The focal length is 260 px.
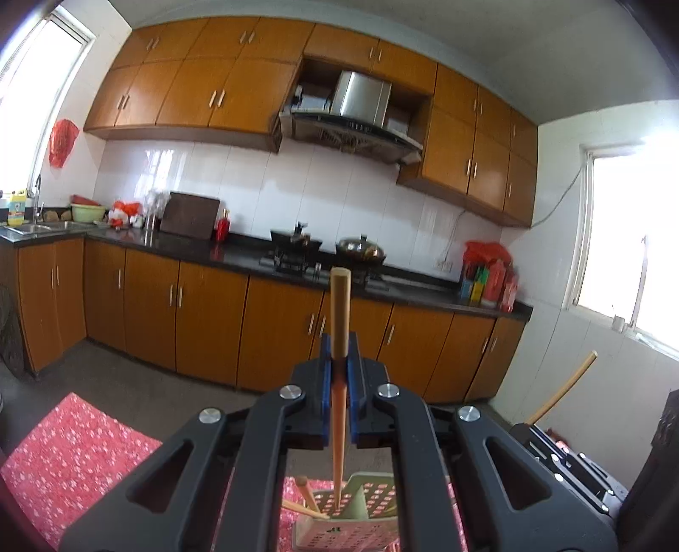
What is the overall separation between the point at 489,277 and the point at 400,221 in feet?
2.672

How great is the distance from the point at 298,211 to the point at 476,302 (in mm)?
1461

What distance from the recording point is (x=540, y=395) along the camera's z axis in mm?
1275

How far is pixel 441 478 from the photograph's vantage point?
43 millimetres

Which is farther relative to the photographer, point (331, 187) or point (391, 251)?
point (391, 251)

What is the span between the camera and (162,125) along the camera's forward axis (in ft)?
3.792

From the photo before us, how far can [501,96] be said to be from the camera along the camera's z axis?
4.801 ft

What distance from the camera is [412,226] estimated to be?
1.923 m

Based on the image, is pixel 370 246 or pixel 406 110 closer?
pixel 370 246

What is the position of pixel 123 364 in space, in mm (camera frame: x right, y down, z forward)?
(-1334, 544, 1134)

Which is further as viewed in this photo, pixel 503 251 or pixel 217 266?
pixel 503 251

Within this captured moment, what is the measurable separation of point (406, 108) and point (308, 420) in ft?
7.138

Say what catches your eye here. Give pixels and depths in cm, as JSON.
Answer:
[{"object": "pale green perforated plastic holder", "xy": [361, 497], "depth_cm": 22.1}]

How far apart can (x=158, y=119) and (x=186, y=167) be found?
0.478 metres

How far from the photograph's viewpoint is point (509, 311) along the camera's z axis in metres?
1.603

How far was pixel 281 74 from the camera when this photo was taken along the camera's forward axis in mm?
1215

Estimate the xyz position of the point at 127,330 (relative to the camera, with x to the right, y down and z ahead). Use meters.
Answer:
(-1.267, 0.321, 1.161)

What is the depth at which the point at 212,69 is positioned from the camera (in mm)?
1121
